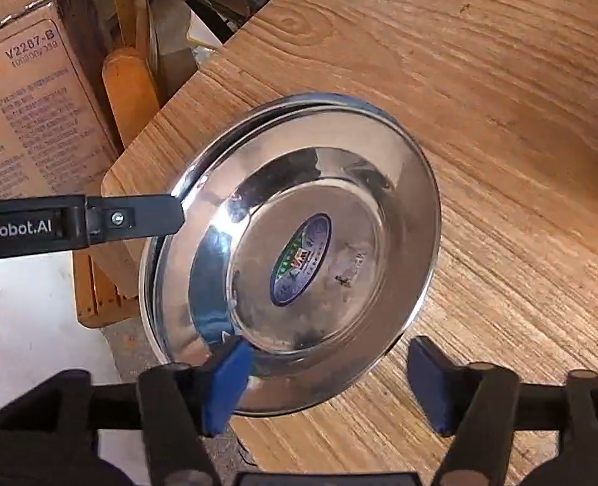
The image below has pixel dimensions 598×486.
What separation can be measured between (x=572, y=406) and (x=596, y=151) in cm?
16.4

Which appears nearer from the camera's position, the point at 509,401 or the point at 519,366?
the point at 509,401

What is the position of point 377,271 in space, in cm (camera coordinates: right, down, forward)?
(3.4, 1.2, 20.3)

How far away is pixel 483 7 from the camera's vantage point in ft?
0.821

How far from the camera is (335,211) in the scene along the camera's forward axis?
22.1cm

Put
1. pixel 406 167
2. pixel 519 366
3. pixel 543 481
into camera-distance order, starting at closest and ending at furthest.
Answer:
pixel 543 481
pixel 519 366
pixel 406 167

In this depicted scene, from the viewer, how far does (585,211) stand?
179 mm

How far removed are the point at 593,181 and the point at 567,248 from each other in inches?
1.40

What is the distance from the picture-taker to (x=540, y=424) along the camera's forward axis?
0.077m

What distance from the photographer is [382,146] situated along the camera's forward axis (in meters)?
0.208

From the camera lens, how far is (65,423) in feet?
0.225

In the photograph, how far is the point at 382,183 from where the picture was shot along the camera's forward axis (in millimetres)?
210

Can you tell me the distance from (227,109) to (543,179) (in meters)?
0.220

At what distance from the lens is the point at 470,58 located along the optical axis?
241 millimetres

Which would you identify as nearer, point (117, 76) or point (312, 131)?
point (312, 131)

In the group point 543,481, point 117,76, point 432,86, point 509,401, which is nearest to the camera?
point 543,481

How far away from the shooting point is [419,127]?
0.241 m

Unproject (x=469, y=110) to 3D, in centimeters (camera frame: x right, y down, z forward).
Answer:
(9.0, -7.0, 23.0)

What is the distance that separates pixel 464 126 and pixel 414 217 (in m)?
0.070

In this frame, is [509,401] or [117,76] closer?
[509,401]

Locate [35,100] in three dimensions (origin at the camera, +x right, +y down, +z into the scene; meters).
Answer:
(-0.269, -0.141, 0.404)

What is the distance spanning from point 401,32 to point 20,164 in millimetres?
419

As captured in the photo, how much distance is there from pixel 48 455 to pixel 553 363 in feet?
0.577
